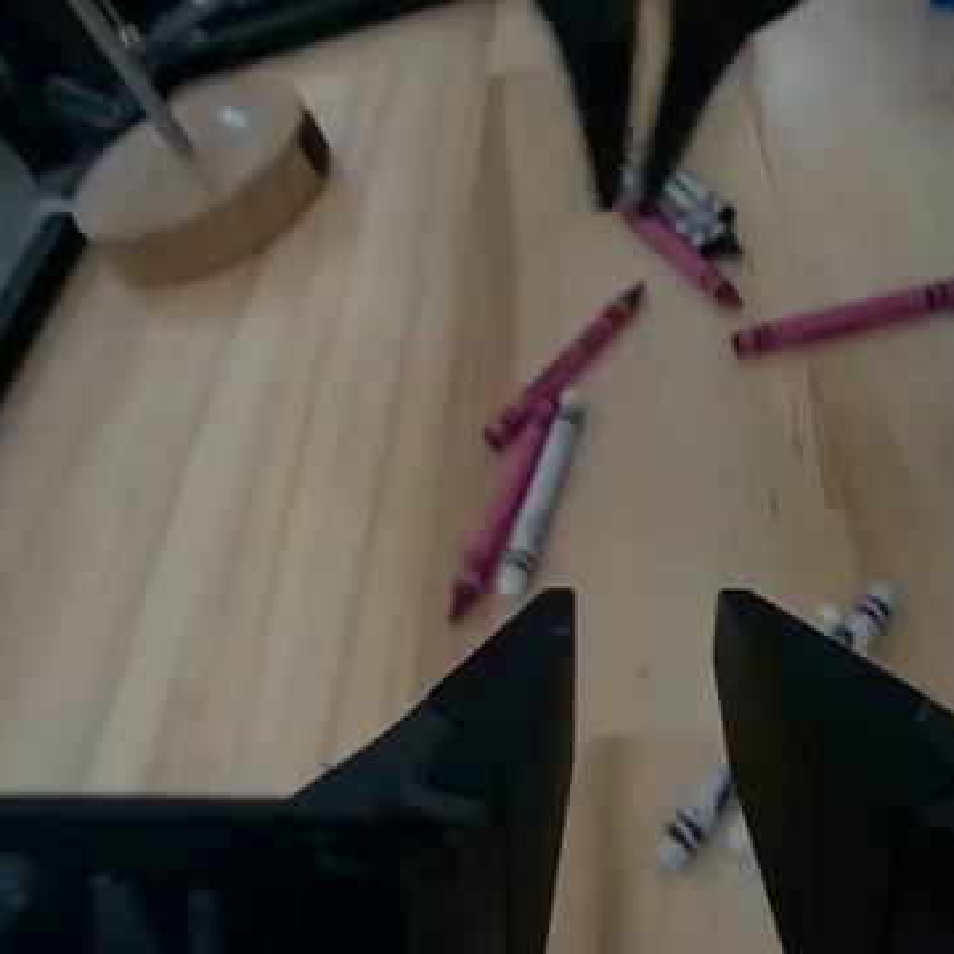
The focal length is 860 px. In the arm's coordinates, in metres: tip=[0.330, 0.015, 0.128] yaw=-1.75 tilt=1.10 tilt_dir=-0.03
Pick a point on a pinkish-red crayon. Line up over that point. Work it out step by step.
Pinkish-red crayon: pixel (944, 295)
Going straight down, the gripper lands at: (770, 919)
Offset right in the picture ~ 0.090 m
Offset up in the picture ~ 0.190 m
Picture right, in the arm's axes = (cos(yaw), sin(yaw)) = (cos(-1.75), sin(-1.75)) = (-0.178, -0.984)
Picture up, in the arm's axes = (-sin(yaw), cos(yaw)) = (0.984, -0.178)
Move = offset right * picture right + offset up * picture up = 0.090 * (-0.178, -0.984) + 0.190 * (0.984, -0.178) = (0.171, -0.122) m
Target = tip + move = (0.330, 0.015) + (0.171, -0.122) = (0.501, -0.107) m
Distance to move = sqrt(0.171**2 + (-0.122)**2) = 0.210 m
Lined up before moving (within 0.02 m)? 0.210 >= 0.02, so no
